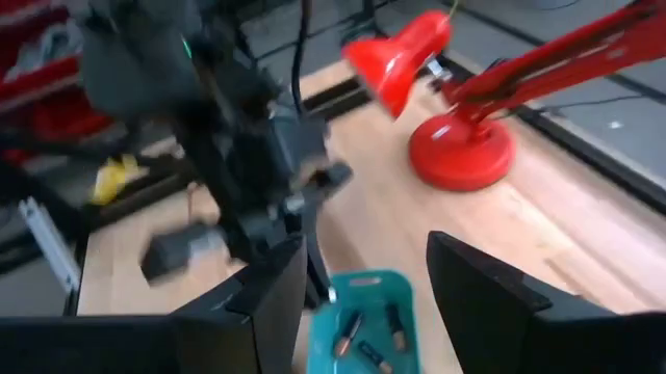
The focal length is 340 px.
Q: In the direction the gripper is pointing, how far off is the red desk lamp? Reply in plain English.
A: About 379 mm, forward only.
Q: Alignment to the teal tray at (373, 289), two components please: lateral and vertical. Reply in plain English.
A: Shift it 27 mm right and 178 mm down.
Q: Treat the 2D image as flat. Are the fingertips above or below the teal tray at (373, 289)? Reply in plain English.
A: The fingertips appear above the teal tray at (373, 289) in the 2D image.
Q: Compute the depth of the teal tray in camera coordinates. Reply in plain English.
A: I'd say 371 mm.
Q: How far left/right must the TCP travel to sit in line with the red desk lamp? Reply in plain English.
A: About 164 mm right, I think.
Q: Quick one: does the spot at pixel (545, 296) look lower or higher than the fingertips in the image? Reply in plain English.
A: In the image, the spot at pixel (545, 296) appears lower than the fingertips.
